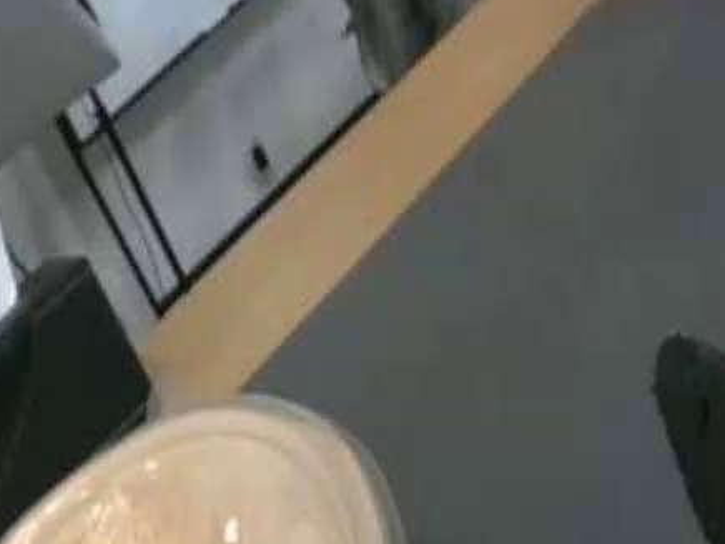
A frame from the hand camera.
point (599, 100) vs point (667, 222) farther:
point (599, 100)
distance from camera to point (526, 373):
13.6 inches
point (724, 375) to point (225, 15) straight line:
115.5 inches
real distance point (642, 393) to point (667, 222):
3.8 inches
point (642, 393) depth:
11.8 inches
